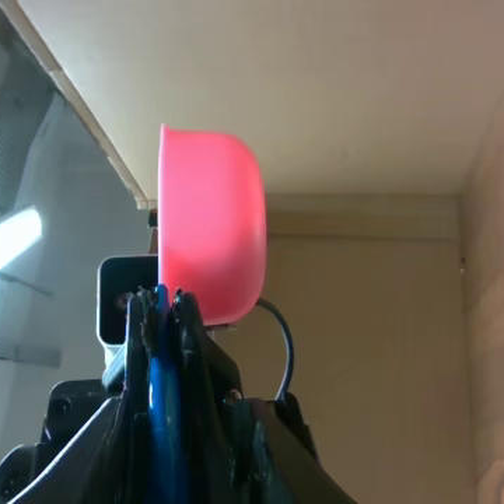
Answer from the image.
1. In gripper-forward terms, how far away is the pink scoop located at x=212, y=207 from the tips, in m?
0.070 metres along the approach axis.
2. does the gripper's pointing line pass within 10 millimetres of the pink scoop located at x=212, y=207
nope
